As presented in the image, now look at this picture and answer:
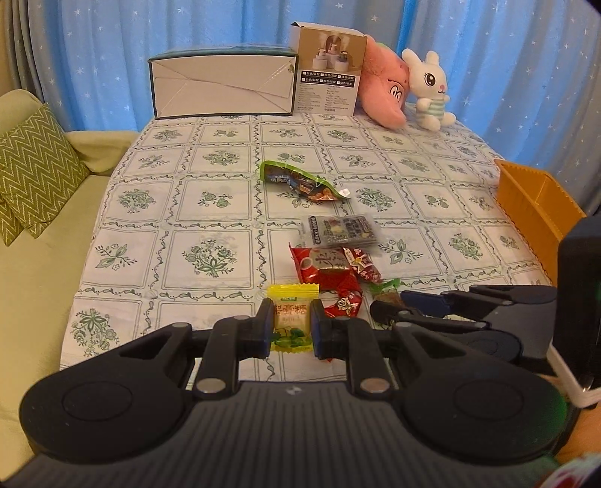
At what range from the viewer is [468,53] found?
0.608 m

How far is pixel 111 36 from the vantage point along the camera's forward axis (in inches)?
24.99

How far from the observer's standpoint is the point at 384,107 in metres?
0.494

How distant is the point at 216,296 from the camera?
0.767ft

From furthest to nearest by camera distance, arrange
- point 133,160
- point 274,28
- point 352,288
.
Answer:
point 274,28, point 133,160, point 352,288

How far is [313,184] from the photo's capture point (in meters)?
0.320

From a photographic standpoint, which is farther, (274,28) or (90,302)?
(274,28)

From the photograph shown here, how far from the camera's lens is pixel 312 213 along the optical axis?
320 millimetres

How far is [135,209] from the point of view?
0.294 m

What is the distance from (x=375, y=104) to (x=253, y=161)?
30.4cm

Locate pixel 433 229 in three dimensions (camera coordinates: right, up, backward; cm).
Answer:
(17.6, 1.0, -32.2)

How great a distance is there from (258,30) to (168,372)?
0.899 metres

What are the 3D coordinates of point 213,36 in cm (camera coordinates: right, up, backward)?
(-23.7, 59.8, -65.4)

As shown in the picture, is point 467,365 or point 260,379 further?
point 260,379

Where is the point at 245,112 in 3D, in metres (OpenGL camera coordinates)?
(-0.091, 0.237, -0.488)

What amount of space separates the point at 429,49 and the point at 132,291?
861 mm

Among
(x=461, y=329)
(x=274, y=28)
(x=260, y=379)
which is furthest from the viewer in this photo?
(x=274, y=28)

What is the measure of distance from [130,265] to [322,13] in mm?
785

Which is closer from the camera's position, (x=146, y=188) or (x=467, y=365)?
(x=467, y=365)

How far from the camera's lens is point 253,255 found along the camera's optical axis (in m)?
0.270

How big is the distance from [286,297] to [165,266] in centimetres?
15.1

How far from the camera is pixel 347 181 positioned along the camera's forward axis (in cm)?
37.2

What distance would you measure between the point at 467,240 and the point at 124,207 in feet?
1.413
